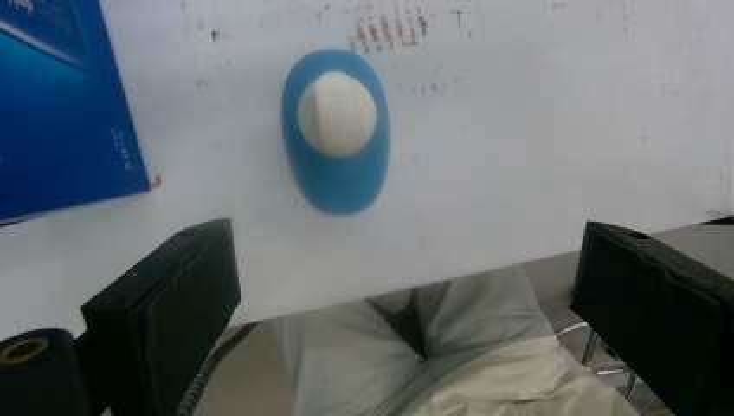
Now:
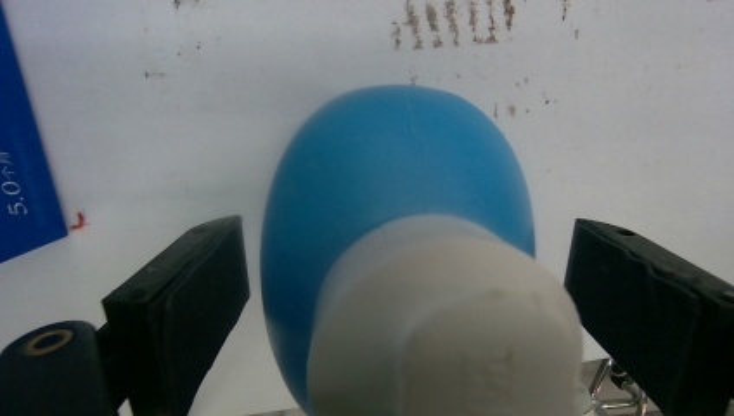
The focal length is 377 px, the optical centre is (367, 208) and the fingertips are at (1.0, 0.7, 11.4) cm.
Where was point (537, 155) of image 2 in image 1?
[455, 115]
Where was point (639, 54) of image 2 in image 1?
[514, 43]
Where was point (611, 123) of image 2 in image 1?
[503, 90]
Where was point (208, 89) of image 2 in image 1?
[236, 89]
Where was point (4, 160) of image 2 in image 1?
[120, 137]
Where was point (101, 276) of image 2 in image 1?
[172, 223]
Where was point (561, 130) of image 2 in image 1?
[469, 97]
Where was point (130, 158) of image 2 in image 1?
[189, 137]
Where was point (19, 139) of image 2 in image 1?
[125, 126]
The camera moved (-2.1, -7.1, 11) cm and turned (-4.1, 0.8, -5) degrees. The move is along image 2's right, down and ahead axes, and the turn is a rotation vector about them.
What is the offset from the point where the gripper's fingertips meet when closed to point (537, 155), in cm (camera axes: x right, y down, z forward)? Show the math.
Same point in image 1: (455, 115)
Lens distortion: small
Without the rotation = (455, 115) rotated by (4.1, -0.8, 5) degrees = (460, 94)
Parallax in x = 460 − 537 = -77 px
Pixels from centre = 460 − 367 = 93 px
Depth = (focal length × move right − pixels from centre × move ahead) / parallax = (377 × (-2.1) − 93 × 11) / (-77) = (-791.7 − 1023) / (-77) = -1814.7 / (-77) = 23.6 cm
Right of the camera = (x − centre x) × depth / focal length = (537 − 367) × 23.6 / 377 = 10.6 cm
Down from the camera = (y − centre y) × depth / focal length = (155 − 208) × 23.6 / 377 = -3.3 cm
From the fingertips = (right, down, depth) − fingertips = (10.6, -3.3, 23.6) − (1.0, 0.7, 11.4) = (9.6, -4.0, 12.2) cm
Is that point where the fingertips would close? no
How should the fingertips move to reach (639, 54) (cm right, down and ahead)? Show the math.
Same point in image 1: (514, 43)
Lens distortion: small
Without the rotation = (514, 43) rotated by (4.1, -0.8, 5) degrees = (528, 25)
Parallax in x = 528 − 639 = -111 px
Pixels from centre = 528 − 367 = 161 px
Depth = (focal length × move right − pixels from centre × move ahead) / parallax = (377 × (-2.1) − 161 × 11) / (-111) = (-791.7 − 1771) / (-111) = -2562.7 / (-111) = 23.1 cm
Right of the camera ≈ 16.9 cm
Down from the camera ≈ -9.5 cm
From the fingertips = (right, down, depth) − fingertips = (16.9, -9.5, 23.1) − (1.0, 0.7, 11.4) = (15.9, -10.2, 11.7) cm
Is that point where the fingertips would close? no
